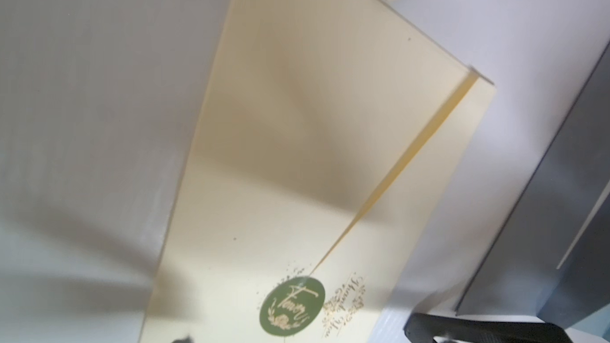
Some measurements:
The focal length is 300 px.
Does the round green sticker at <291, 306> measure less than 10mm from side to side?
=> No
